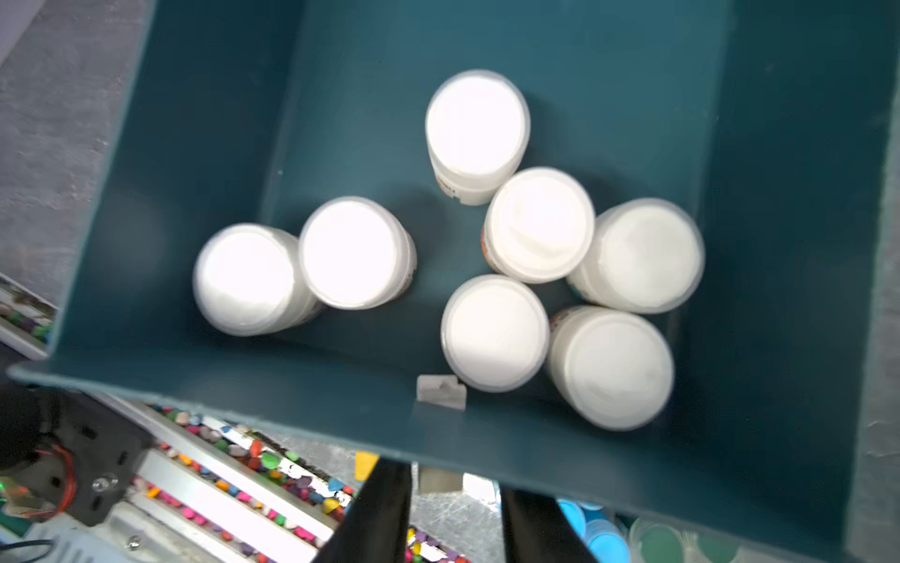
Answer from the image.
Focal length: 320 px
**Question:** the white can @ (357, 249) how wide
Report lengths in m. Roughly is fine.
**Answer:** approx. 0.03 m

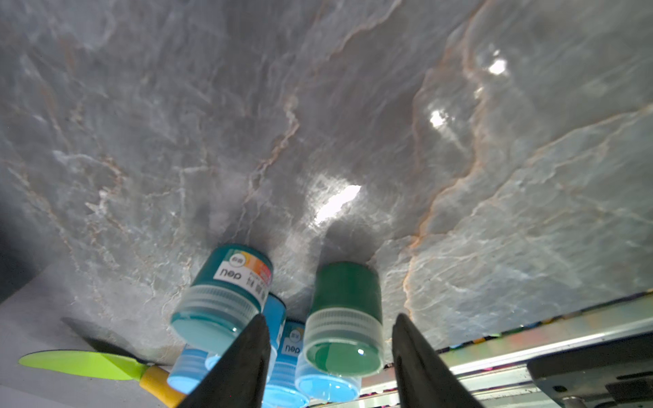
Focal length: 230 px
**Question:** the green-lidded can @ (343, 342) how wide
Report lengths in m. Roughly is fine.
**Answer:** approx. 0.03 m

